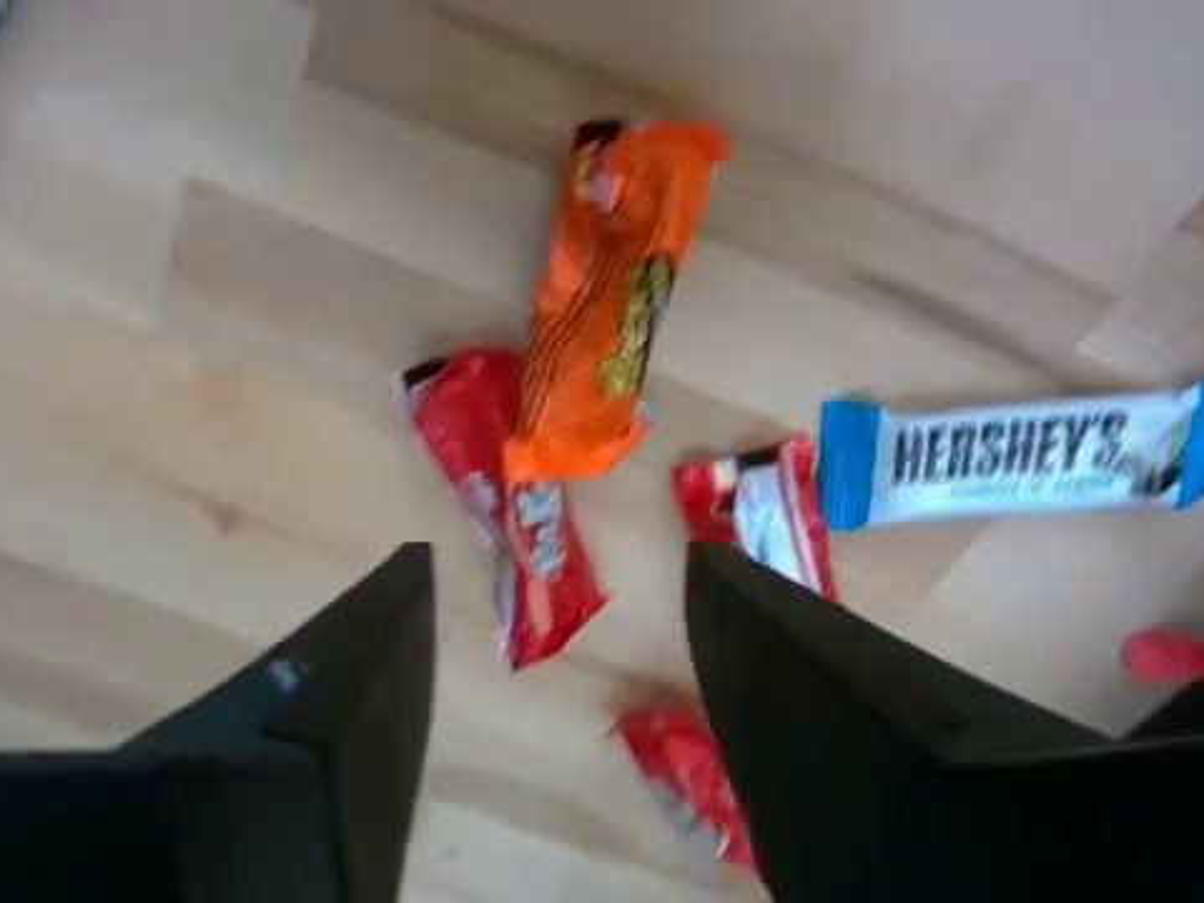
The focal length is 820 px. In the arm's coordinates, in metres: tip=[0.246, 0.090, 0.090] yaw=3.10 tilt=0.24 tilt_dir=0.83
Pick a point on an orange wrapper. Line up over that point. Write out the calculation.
Orange wrapper: at (610, 302)
Spot straight below the gripper: (611, 357)
Gap right in the image ≈ -0.001 m
Gap up in the image ≈ 0.011 m
Image right, in the arm's axes = (cos(yaw), sin(yaw)) = (cos(3.10), sin(3.10)) = (-0.999, 0.042)
Image up, in the arm's axes = (-sin(yaw), cos(yaw)) = (-0.042, -0.999)
Move = gap right · image right + gap up · image up = -0.001 · (-0.999, 0.042) + 0.011 · (-0.042, -0.999) = (0.001, -0.011) m
New position = tip + move = (0.246, 0.090) + (0.001, -0.011) = (0.247, 0.079) m
Length of the move = √(0.001² + (-0.011)²) = 0.011 m
Lined up to begin with (within 0.02 m)? 0.011 < 0.02, so yes
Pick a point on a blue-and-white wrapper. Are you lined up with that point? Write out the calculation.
Blue-and-white wrapper: at (1037, 452)
Spot straight below the gripper: (611, 357)
Gap right in the image ≈ 0.101 m
Gap up in the image ≈ -0.027 m
Image right, in the arm's axes = (cos(yaw), sin(yaw)) = (cos(3.10), sin(3.10)) = (-0.999, 0.042)
Image up, in the arm's axes = (-sin(yaw), cos(yaw)) = (-0.042, -0.999)
Move = gap right · image right + gap up · image up = 0.101 · (-0.999, 0.042) + (-0.027) · (-0.042, -0.999) = (-0.100, 0.031) m
New position = tip + move = (0.246, 0.090) + (-0.100, 0.031) = (0.146, 0.121) m
Length of the move = √((-0.100)² + 0.031²) = 0.105 m
Lined up (within 0.02 m)? 0.105 ≥ 0.02, so no
